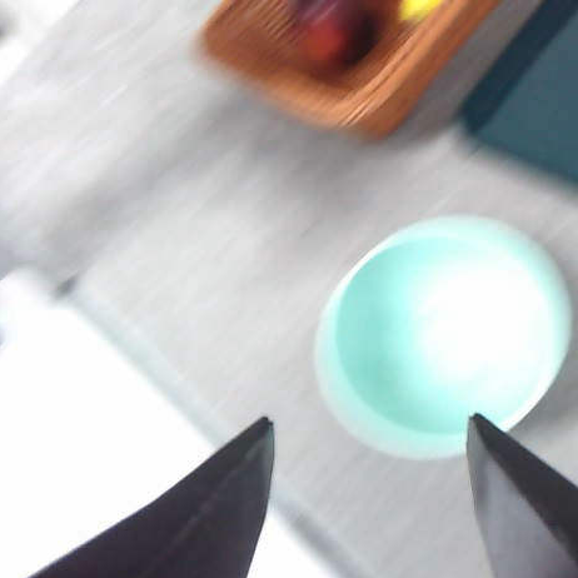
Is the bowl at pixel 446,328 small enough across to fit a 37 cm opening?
yes
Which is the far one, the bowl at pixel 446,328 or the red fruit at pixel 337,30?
The red fruit is the more distant one.
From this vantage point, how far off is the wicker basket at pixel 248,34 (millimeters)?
The camera is 458 mm from the wicker basket at pixel 248,34.
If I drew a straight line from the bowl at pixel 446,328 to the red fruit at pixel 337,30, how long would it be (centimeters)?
~23.4 cm
